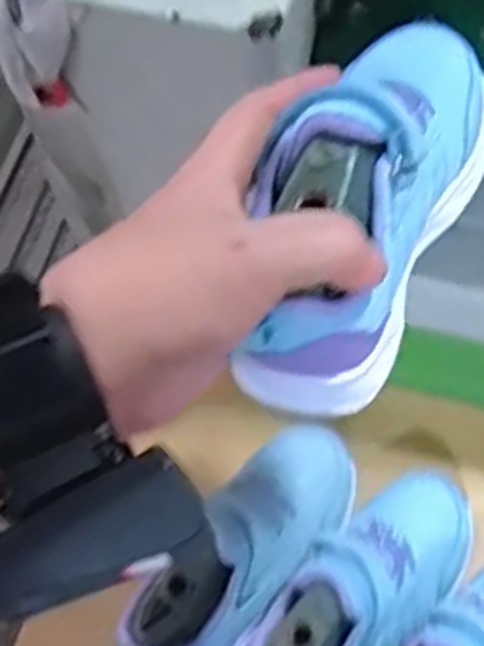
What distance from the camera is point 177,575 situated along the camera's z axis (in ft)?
1.704

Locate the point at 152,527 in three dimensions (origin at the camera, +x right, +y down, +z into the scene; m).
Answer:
(-0.026, 0.060, 0.289)

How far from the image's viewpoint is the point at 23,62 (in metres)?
0.484

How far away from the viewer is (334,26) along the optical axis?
49.7 centimetres

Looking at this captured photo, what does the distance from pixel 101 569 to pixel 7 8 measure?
0.932ft

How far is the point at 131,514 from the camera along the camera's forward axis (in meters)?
0.287

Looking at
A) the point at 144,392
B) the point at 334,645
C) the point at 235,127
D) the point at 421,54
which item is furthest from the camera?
the point at 334,645

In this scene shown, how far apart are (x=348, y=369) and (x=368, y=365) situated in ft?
0.034

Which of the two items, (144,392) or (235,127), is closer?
(144,392)

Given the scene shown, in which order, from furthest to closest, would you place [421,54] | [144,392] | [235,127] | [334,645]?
[334,645], [421,54], [235,127], [144,392]

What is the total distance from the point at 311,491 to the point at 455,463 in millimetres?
110

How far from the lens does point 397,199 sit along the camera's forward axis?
1.135 ft

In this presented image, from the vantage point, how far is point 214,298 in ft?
0.973

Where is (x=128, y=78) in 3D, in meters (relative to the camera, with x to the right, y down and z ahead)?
(-0.056, -0.123, 0.499)

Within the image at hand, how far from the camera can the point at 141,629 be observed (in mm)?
517

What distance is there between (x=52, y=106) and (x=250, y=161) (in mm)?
199

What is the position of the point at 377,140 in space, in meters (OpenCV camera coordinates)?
(0.048, -0.065, 0.339)

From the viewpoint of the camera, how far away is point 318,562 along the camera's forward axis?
521 millimetres

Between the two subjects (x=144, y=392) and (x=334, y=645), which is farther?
(x=334, y=645)

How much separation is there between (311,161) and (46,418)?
0.126 metres

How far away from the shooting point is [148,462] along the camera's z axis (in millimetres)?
290

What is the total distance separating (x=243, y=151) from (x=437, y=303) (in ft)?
0.819
